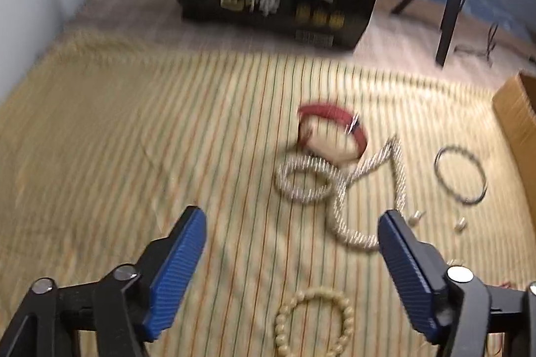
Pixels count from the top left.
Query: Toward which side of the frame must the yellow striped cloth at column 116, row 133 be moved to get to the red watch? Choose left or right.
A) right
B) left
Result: A
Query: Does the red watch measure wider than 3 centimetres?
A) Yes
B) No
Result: A
